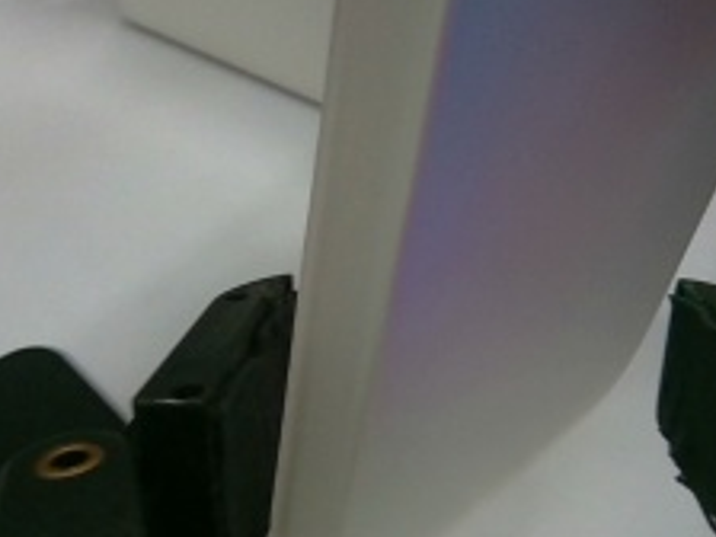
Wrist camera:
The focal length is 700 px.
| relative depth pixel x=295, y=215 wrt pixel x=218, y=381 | 8.8 inches |
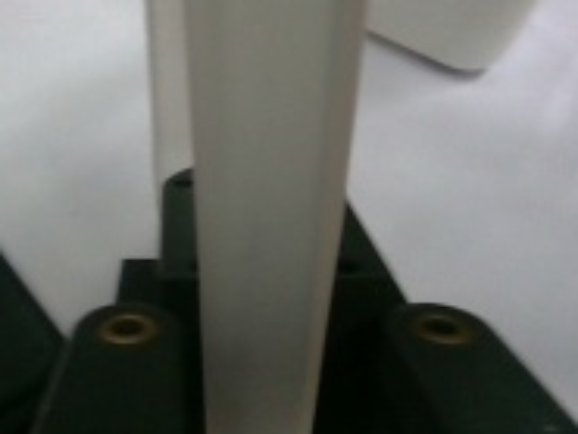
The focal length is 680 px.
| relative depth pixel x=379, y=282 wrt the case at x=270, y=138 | 1.1 inches |
